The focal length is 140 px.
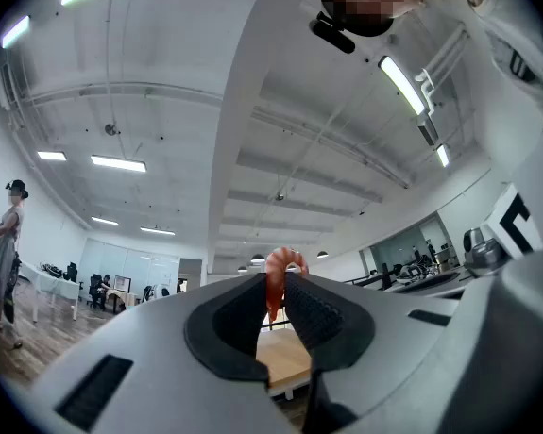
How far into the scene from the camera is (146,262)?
432.7 centimetres

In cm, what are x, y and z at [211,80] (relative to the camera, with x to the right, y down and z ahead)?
(-83.3, -181.6, 134.9)

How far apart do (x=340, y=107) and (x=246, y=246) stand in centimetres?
694.3

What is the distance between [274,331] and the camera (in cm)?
111.7

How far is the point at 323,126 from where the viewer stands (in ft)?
6.907

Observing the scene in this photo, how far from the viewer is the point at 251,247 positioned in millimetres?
7521

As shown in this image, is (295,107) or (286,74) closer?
(286,74)

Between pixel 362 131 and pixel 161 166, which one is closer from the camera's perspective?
pixel 362 131

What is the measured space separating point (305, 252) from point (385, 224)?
170.96 inches

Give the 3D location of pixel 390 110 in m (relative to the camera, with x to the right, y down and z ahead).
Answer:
(2.298, -2.007, 1.807)

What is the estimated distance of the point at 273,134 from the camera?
2506 millimetres

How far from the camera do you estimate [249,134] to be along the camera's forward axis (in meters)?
2.475

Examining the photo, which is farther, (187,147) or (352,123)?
(187,147)

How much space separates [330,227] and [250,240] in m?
4.109

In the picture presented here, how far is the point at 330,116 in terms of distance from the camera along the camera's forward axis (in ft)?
6.714

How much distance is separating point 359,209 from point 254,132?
5525 millimetres

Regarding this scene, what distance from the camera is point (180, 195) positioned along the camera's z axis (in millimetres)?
3909

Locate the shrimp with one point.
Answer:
(279,277)
